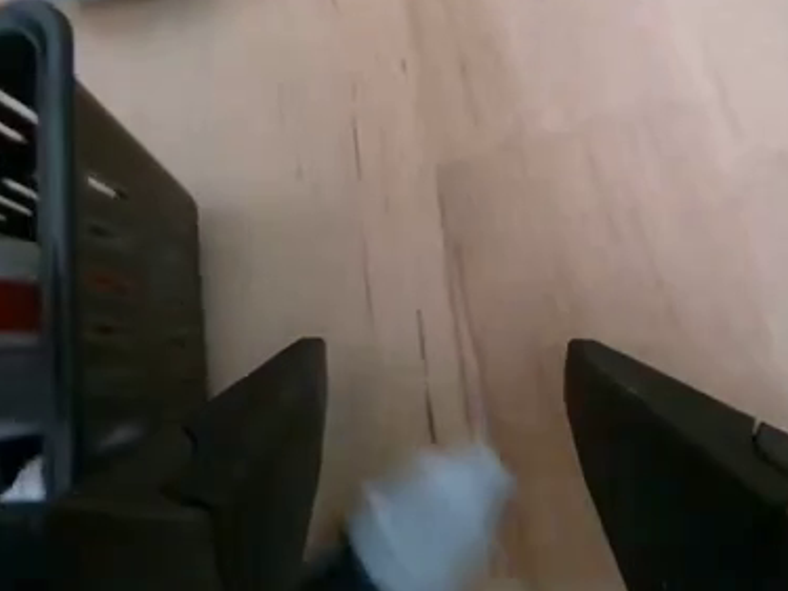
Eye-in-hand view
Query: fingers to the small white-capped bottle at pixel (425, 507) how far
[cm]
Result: 2.5 centimetres from the fingertips.
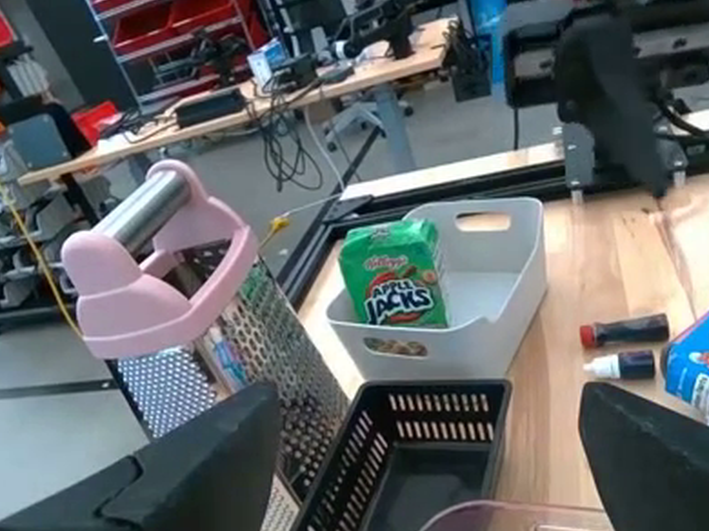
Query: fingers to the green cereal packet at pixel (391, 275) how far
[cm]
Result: 35.7 centimetres from the fingertips.
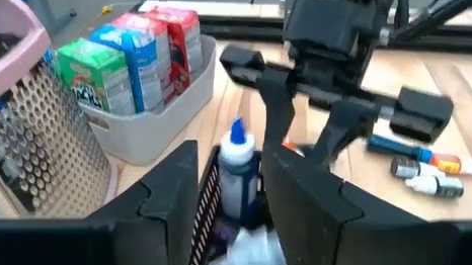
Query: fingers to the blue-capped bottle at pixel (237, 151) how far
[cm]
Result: 15.9 centimetres from the fingertips.
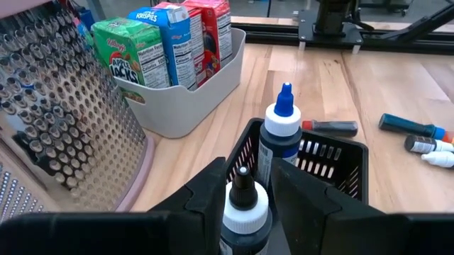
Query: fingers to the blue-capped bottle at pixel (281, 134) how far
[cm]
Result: 7.5 centimetres from the fingertips.
